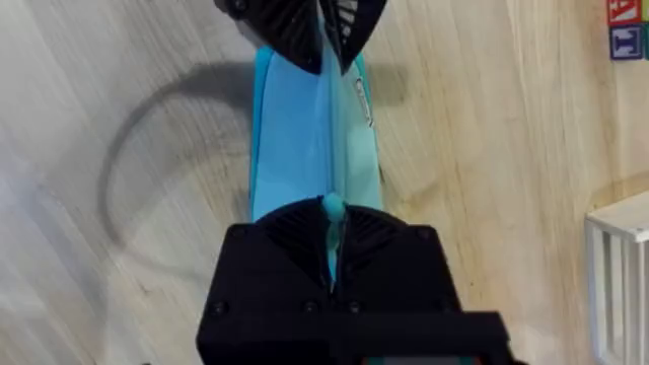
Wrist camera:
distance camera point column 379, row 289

About 11.8 cm

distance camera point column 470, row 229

About 34.1 cm

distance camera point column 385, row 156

About 30.5 cm

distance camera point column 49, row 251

About 26.9 cm

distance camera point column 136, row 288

About 29.0 cm

